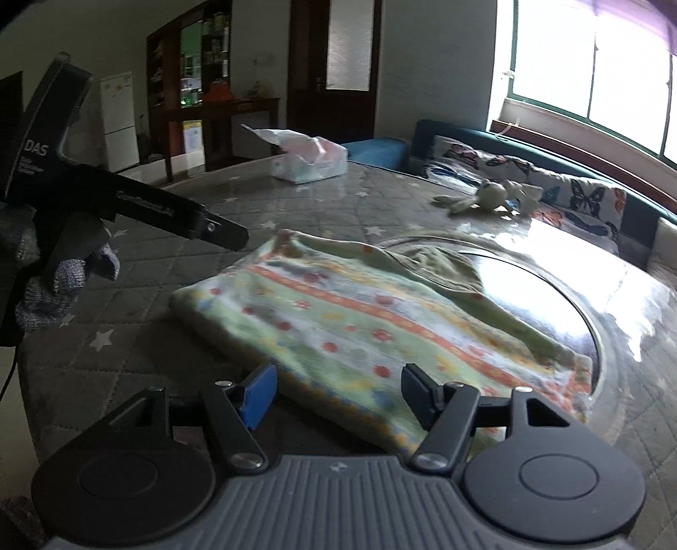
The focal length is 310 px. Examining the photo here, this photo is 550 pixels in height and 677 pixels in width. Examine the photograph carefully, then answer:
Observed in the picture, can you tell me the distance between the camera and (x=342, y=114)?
6.754 feet

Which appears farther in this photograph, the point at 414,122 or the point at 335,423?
the point at 414,122

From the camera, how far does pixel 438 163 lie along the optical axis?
58.80 inches

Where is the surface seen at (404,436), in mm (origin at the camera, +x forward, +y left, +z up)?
(147, -32, -69)

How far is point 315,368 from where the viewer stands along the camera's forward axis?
17.7cm

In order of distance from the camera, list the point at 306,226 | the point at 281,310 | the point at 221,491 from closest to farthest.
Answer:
1. the point at 221,491
2. the point at 281,310
3. the point at 306,226

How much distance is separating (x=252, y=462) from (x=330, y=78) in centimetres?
267.1

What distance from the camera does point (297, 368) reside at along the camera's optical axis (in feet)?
0.579

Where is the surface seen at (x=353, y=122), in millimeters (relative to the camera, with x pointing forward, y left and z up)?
(2048, -87, 1308)

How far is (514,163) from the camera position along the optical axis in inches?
53.62

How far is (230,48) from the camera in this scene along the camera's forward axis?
2098 millimetres

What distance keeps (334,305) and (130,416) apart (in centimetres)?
16.7

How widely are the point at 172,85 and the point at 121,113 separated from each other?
72.6 cm

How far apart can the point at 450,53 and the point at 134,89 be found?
3896 millimetres

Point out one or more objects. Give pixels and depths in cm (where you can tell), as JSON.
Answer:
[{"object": "grey knit glove", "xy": [63, 274]}, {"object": "round inset", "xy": [549, 296], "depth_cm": 28.7}]

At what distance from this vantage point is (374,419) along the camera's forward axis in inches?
6.01

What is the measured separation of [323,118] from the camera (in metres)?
2.160

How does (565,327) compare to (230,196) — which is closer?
(565,327)
